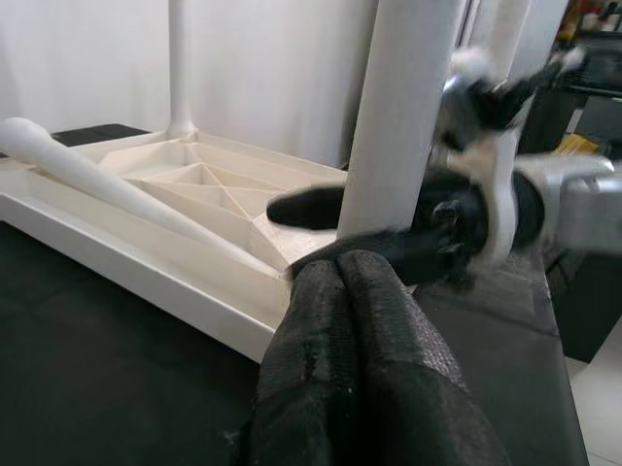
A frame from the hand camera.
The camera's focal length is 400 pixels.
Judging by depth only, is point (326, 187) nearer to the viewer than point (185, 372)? yes
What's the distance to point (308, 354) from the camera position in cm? Point (308, 354) sits about 6.2 cm away.
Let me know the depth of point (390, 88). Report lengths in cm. 15.7 cm or so.
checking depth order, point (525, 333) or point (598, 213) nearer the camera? Closer: point (598, 213)
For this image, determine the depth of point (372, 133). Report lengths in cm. Its depth is about 16.5 cm.
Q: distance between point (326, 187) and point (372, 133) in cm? Roughly 5.8 cm.
